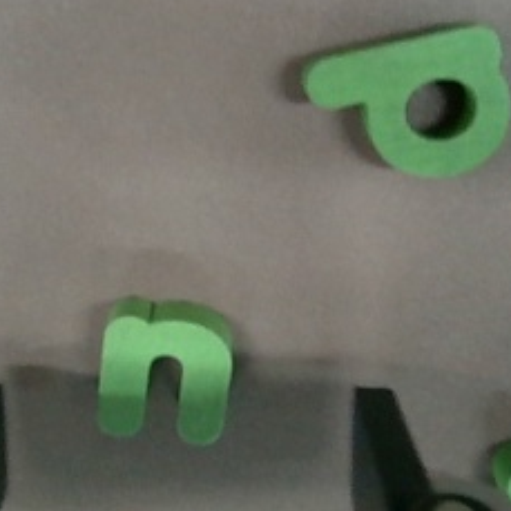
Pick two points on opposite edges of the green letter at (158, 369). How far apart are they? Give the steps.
Actual size ≈ 2.3 cm
Edge pixels: (100, 363), (231, 377)
Size in the image = √((231 − 100)² + (377 − 363)²) = 132 px
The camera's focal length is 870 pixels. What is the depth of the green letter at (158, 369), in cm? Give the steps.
Depth = focal length × actual size ÷ size in the image = 870 × 2.3 ÷ 132 = 15.2 cm
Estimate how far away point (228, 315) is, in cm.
15.9
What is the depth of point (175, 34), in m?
0.147
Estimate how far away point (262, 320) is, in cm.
16.0
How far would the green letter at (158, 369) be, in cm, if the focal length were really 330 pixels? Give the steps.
Depth = focal length × actual size ÷ size in the image = 330 × 2.3 ÷ 132 = 5.7 cm
